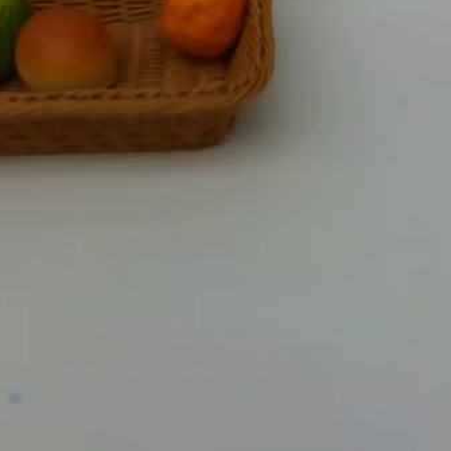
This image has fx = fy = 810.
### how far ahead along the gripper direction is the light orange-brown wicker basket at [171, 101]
About 14.6 inches.

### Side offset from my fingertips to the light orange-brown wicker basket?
Left: 2.1 inches.

